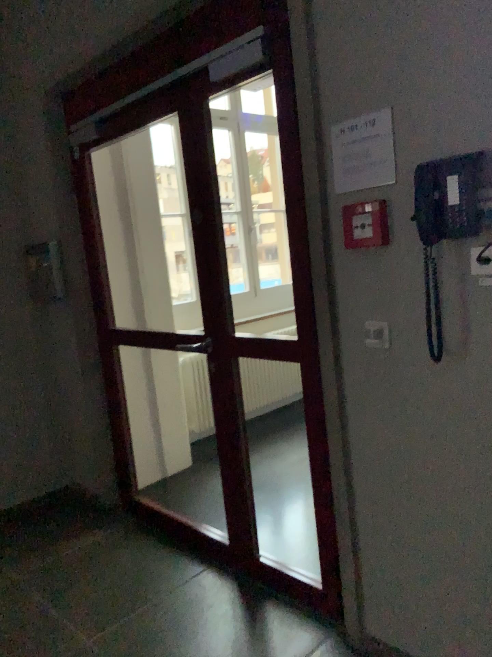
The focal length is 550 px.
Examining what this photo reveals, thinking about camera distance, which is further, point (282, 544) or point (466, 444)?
point (282, 544)

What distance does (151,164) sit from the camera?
12.1 feet

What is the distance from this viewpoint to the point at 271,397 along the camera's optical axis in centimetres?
467

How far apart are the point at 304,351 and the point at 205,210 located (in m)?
0.77

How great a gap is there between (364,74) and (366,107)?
0.31 feet

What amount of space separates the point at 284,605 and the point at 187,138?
195 cm

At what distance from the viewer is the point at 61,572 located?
264 cm

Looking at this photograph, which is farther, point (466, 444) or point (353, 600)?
point (353, 600)

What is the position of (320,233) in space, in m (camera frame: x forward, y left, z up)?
(1.80, -0.25, 0.29)

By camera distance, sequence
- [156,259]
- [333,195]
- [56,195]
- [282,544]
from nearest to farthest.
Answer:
[333,195]
[282,544]
[56,195]
[156,259]

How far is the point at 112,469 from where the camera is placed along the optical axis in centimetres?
328

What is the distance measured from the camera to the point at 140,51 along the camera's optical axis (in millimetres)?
2416

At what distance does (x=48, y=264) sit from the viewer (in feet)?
10.9

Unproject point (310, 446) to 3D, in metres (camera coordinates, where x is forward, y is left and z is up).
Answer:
(1.94, -0.23, -0.44)

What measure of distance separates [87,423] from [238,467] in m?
1.41

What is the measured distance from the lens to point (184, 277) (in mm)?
4590

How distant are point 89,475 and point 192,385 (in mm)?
957

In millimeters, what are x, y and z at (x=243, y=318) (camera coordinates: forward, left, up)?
(4652, 12, 26)

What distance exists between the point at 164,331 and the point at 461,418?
2449mm

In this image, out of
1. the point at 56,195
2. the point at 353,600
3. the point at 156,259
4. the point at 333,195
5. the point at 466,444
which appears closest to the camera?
the point at 466,444

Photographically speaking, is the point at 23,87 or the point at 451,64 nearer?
the point at 451,64

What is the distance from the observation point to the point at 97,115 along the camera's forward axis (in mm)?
2744

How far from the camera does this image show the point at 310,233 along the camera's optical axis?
183 cm
